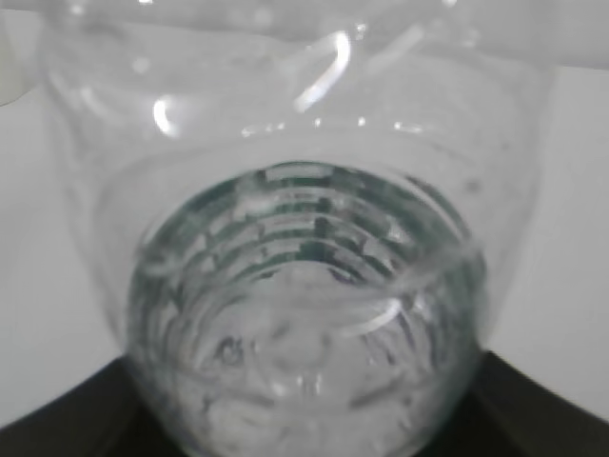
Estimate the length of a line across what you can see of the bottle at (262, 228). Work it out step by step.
Physical size ≈ 28.0 cm
Opposite edges: (71, 228), (521, 228)
Apparent size = 521 - 71 = 450 px
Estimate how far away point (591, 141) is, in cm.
34.1
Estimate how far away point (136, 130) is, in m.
0.36
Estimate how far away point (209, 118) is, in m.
0.38
